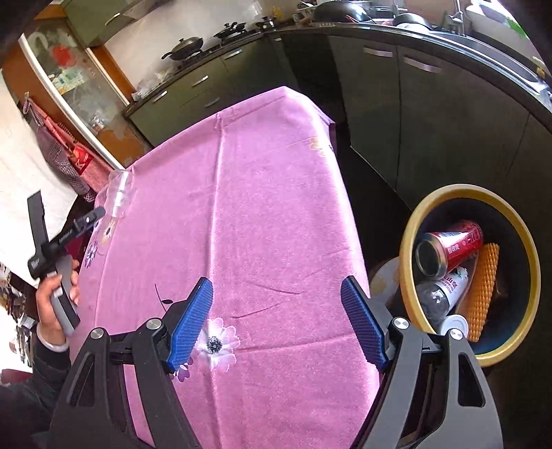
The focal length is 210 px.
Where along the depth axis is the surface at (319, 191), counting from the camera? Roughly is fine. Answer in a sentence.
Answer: The surface at (319, 191) sits 220 mm from the camera.
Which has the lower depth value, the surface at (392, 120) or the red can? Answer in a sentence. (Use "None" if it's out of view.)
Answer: Between the surface at (392, 120) and the red can, the one more in the foreground is the red can.
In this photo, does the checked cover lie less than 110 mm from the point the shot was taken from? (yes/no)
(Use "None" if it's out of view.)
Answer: None
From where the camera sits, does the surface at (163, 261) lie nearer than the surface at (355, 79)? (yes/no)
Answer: yes
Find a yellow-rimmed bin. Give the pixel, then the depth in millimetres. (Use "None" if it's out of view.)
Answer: (410, 235), 202 mm
